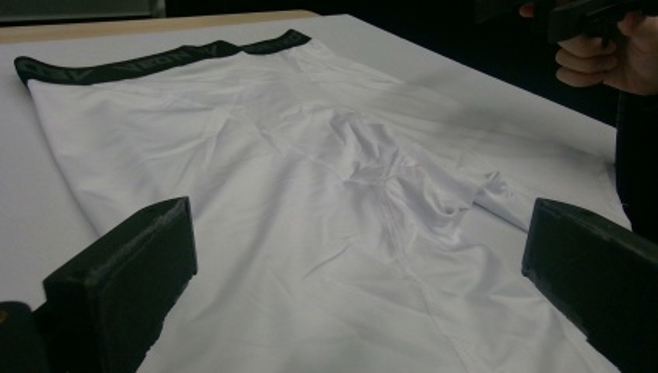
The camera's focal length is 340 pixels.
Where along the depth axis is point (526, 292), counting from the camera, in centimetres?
19.3

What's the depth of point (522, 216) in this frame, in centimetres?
26.5

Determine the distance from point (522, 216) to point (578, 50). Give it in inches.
7.0

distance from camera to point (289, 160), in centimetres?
25.3

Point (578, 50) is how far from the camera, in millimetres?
312

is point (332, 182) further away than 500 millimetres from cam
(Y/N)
N

